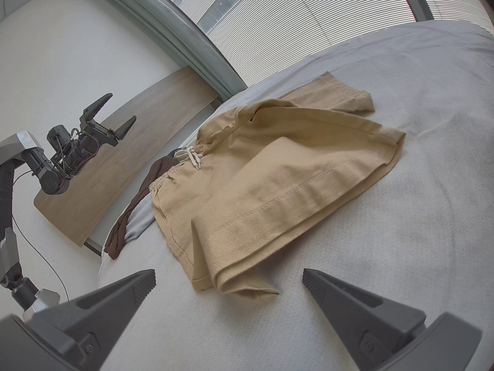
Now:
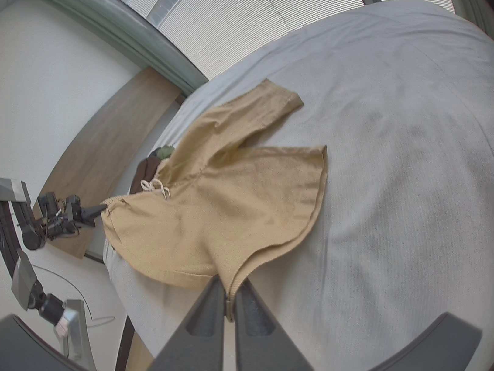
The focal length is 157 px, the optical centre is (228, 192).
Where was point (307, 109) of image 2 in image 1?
[389, 114]
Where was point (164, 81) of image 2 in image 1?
[201, 83]
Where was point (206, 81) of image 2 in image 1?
[245, 88]
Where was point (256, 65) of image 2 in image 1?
[302, 70]
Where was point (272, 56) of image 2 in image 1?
[323, 61]
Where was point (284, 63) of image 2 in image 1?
[339, 65]
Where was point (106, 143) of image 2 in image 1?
[130, 136]
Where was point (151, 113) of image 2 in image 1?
[183, 113]
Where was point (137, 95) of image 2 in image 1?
[171, 93]
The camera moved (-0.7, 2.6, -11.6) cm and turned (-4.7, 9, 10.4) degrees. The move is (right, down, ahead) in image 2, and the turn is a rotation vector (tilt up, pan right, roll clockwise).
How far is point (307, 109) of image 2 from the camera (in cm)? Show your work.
Match in image 1: (389, 114)
Lens distortion: too large to triangulate
Depth ≈ 23.8 cm
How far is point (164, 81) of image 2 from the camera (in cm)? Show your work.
Match in image 1: (201, 83)
Lens distortion: too large to triangulate
Depth ≈ 115.1 cm
